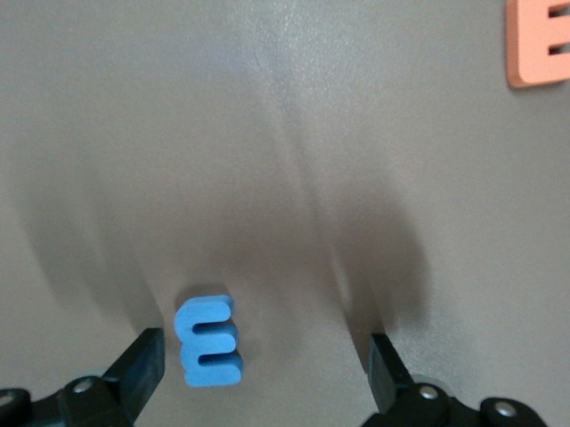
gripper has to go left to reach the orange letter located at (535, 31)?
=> no
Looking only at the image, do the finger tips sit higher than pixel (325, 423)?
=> yes
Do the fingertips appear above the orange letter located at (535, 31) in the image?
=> no
